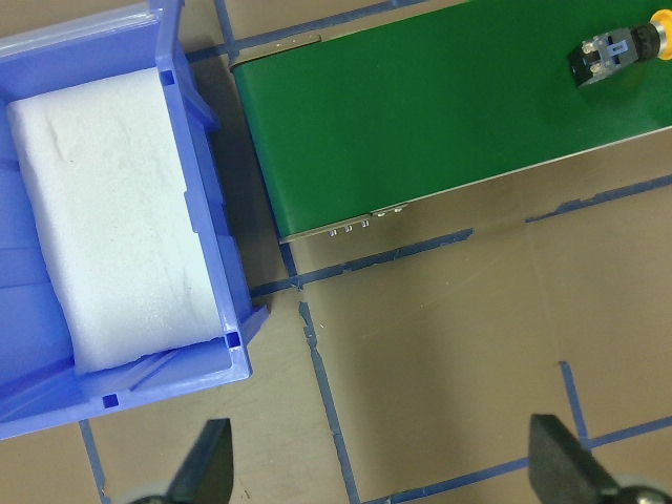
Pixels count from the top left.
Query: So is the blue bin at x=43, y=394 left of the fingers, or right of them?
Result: Left
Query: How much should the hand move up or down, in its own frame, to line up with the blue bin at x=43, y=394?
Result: Down 84 millimetres
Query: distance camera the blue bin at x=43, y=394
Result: 401 millimetres
